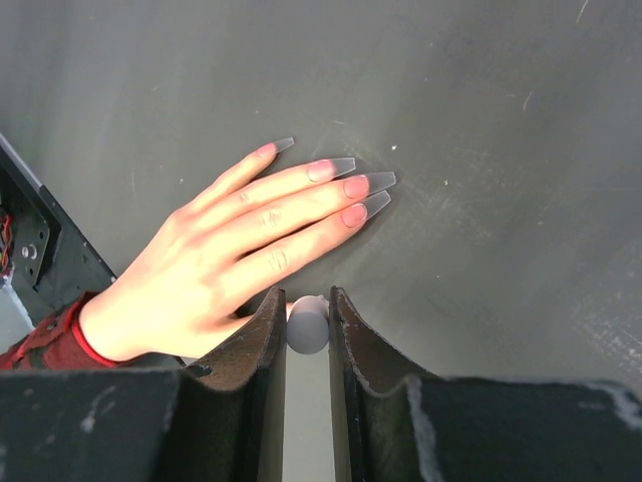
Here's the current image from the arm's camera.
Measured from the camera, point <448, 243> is 17 cm away.
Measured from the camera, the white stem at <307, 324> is 14 cm away.
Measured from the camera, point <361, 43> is 18 cm away.
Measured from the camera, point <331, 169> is 18 cm away.
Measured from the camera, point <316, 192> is 18 cm away.
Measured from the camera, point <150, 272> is 22 cm away.
